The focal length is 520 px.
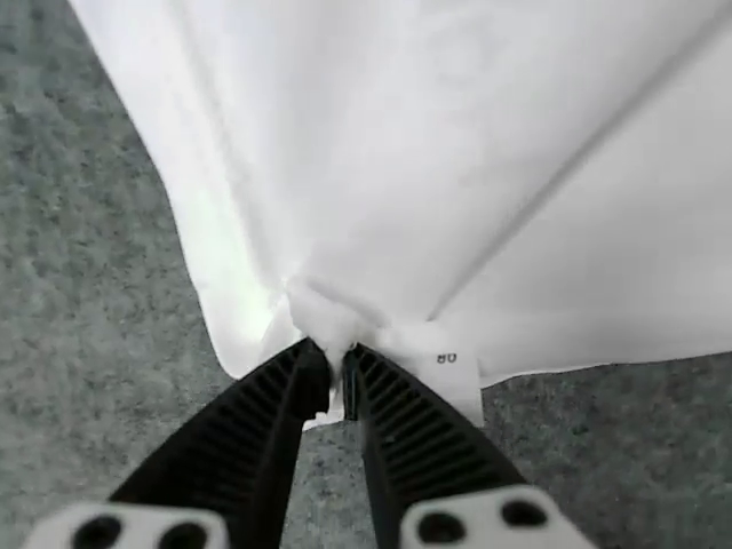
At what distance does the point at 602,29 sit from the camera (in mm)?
114

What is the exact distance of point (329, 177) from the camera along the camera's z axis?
0.125 metres

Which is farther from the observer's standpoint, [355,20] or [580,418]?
[580,418]

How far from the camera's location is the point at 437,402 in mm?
103

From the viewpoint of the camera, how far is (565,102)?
0.393ft

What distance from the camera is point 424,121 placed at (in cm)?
12.2

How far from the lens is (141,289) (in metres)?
0.137

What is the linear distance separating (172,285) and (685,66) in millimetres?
132

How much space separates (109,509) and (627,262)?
12.0 cm

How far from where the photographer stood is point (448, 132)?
0.401 feet

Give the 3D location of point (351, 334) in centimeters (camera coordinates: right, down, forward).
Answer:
(0.0, 1.7, 12.9)

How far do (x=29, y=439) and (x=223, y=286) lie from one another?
0.079 meters

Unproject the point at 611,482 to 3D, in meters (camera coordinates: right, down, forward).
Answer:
(0.075, 0.063, 0.152)

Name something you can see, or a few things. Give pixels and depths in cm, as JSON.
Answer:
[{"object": "small label", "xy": [446, 358], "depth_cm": 13.3}]

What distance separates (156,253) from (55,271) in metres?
0.027

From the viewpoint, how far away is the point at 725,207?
12.2cm
